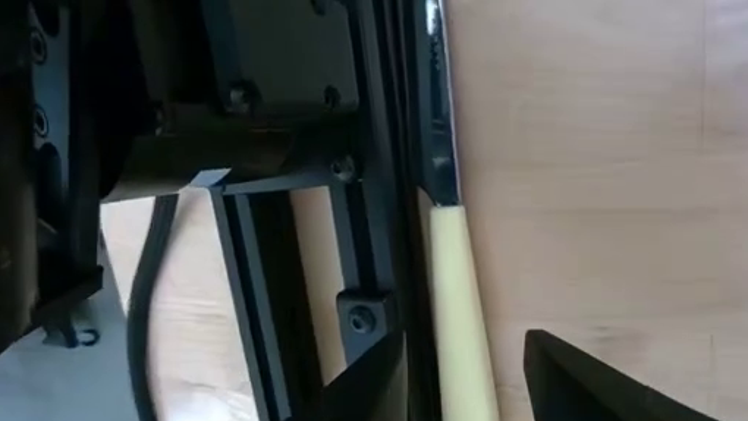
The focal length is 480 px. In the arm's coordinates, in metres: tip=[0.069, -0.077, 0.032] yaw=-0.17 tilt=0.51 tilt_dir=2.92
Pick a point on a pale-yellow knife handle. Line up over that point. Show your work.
Pale-yellow knife handle: pixel (467, 385)
Where the gripper would land: (527, 277)
Gap right in the picture ~ -0.013 m
Gap up in the picture ~ -0.035 m
Picture right, in the arm's axes = (cos(yaw), sin(yaw)) = (cos(-0.17), sin(-0.17)) = (0.986, -0.169)
Picture up, in the arm's axes = (-sin(yaw), cos(yaw)) = (0.169, 0.986)
Move = gap right * picture right + gap up * picture up = -0.013 * (0.986, -0.169) + (-0.035) * (0.169, 0.986) = (-0.019, -0.032) m
Goal = tip + move = (0.069, -0.077) + (-0.019, -0.032) = (0.050, -0.109) m
Length of the move = sqrt((-0.019)**2 + (-0.032)**2) = 0.037 m
Lined up before the move (within 0.02 m)? 0.037 >= 0.02, so no
